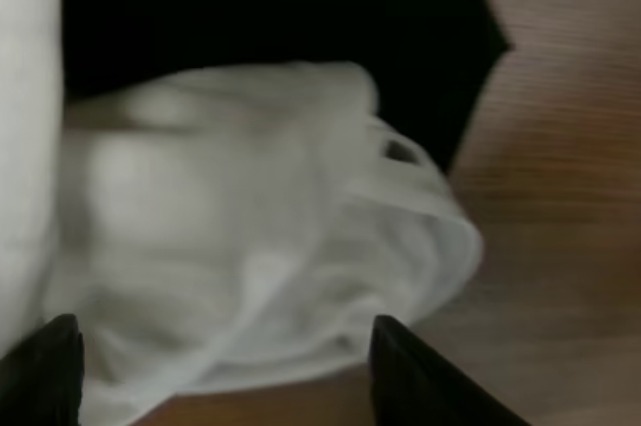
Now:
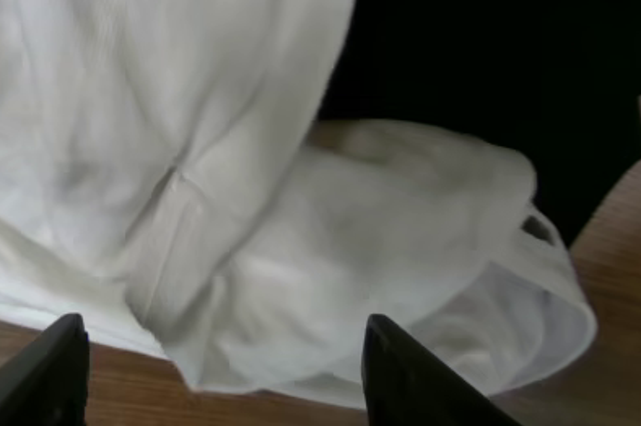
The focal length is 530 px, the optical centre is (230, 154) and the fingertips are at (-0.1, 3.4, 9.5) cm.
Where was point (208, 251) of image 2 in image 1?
[6, 295]
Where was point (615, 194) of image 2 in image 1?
[488, 95]
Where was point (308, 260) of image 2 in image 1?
[145, 264]
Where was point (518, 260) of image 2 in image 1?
[386, 190]
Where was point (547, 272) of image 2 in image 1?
[421, 195]
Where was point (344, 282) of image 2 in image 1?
[197, 273]
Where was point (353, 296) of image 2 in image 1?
[216, 284]
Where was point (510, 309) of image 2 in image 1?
[398, 240]
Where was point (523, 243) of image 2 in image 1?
[387, 170]
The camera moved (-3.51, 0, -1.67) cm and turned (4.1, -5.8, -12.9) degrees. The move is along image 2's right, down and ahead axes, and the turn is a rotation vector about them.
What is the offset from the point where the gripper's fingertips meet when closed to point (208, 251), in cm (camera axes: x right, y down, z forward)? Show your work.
Same point in image 1: (6, 295)
Lens distortion: small
Corrected for the turn = (6, 295) rotated by (-4.1, 5.8, 12.9) degrees = (34, 283)
Disparity in x = 34 − 208 = -174 px
Pixels from centre = 34 − 230 = -196 px
Depth = (focal length × move right − pixels from centre × move ahead) / disparity = (530 × (-3.51) − (-196) × (-1.67)) / (-174) = (-1860.3 − 327.32) / (-174) = -2187.62 / (-174) = 12.6 cm
Right of the camera = (x − centre x) × depth / focal length = (208 − 230) × 12.6 / 530 = -0.5 cm
Down from the camera = (y − centre y) × depth / focal length = (251 − 154) × 12.6 / 530 = 2.3 cm
Offset = (right, down, depth) − fingertips = (-0.5, 2.3, 12.6) − (-0.1, 3.4, 9.5) = (-0.4, -1.1, 3.1) cm
If I closed now, would that point be between the fingertips? no
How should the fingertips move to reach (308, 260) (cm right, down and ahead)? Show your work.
Same point in image 1: (145, 264)
Lens distortion: small
Corrected for the turn = (145, 264) rotated by (-4.1, 5.8, 12.9) degrees = (171, 286)
Disparity in x = 171 − 308 = -137 px
Pixels from centre = 171 − 230 = -59 px
Depth = (focal length × move right − pixels from centre × move ahead) / disparity = (530 × (-3.51) − (-59) × (-1.67)) / (-137) = (-1860.3 − 98.53) / (-137) = -1958.83 / (-137) = 14.3 cm
Right of the camera = (x − centre x) × depth / focal length = (308 − 230) × 14.3 / 530 = 2.1 cm
Down from the camera = (y − centre y) × depth / focal length = (260 − 154) × 14.3 / 530 = 2.9 cm
Offset = (right, down, depth) − fingertips = (2.1, 2.9, 14.3) − (-0.1, 3.4, 9.5) = (2.2, -0.5, 4.8) cm
If I closed now, would that point be between the fingertips? no
